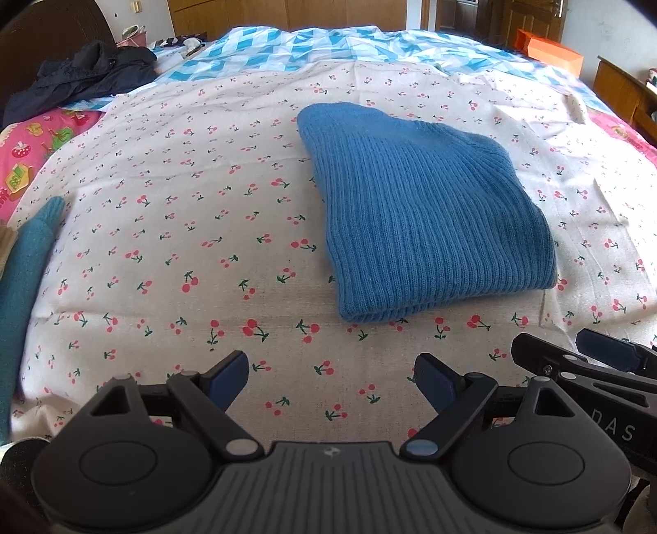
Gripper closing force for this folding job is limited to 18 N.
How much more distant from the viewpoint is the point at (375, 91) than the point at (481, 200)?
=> 20.7 cm.
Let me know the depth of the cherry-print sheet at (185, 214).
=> 26.6 cm.
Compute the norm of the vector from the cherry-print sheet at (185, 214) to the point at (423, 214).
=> 21.6 cm.
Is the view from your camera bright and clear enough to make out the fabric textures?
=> Yes, the scene is well lit and the fabric textures are clear.
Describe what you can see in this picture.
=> A folded blue ribbed knit item lies on a bed covered with a patterned sheet, with black gripper parts in the foreground and other fabrics and wooden furniture around the bed.
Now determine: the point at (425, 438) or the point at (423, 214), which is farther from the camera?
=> The point at (423, 214).
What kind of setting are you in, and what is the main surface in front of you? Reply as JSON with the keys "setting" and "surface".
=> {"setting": "bedroom", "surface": "bed with a white sheet printed with red cherries"}
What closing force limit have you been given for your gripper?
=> 18 N
